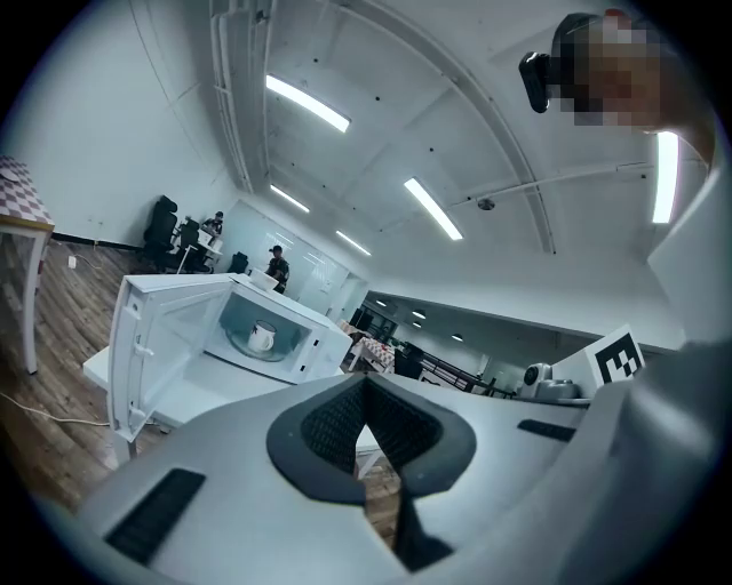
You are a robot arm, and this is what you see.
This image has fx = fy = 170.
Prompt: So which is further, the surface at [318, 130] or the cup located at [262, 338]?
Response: surface at [318, 130]

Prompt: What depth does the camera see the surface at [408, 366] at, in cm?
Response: 202.9

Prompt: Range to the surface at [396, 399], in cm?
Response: 7.5

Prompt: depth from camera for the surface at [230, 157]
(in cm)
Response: 299.9

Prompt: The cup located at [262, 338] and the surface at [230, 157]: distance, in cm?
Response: 519.7

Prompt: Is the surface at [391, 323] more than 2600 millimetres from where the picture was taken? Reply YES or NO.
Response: YES

